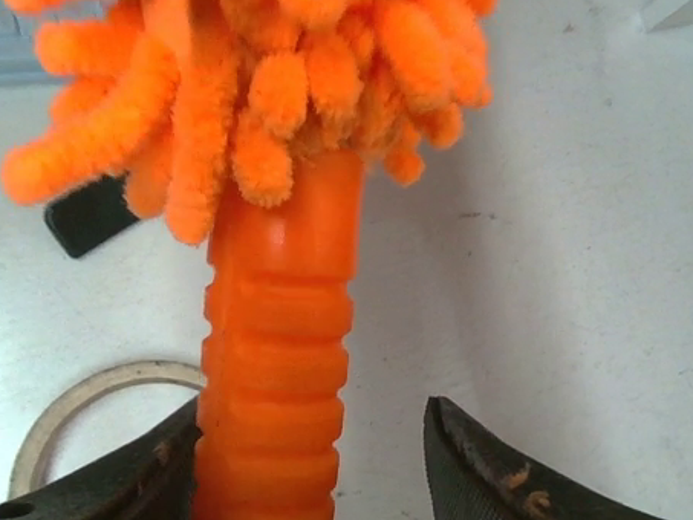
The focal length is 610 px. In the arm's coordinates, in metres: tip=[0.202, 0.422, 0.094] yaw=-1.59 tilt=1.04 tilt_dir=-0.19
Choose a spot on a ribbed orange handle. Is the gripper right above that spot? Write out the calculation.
Ribbed orange handle: at (279, 305)
Where the gripper would land: (266, 409)
Gap right in the picture ≈ -0.022 m (measured in the arm's xy plane; from this camera angle, the point appears right of the landing spot)
Gap up in the picture ≈ 0.015 m
Picture right, in the arm's axes = (cos(yaw), sin(yaw)) = (cos(-1.59), sin(-1.59)) = (-0.019, -1.000)
Picture up, in the arm's axes = (-sin(yaw), cos(yaw)) = (1.000, -0.019)
Move = gap right × picture right + gap up × picture up = -0.022 × (-0.019, -1.000) + 0.015 × (1.000, -0.019) = (0.015, 0.022) m
Target = tip + move = (0.202, 0.422) + (0.015, 0.022) = (0.217, 0.444) m
Distance to move = √(0.015² + 0.022²) = 0.027 m
Lined up (within 0.02 m)? 0.027 ≥ 0.02, so no
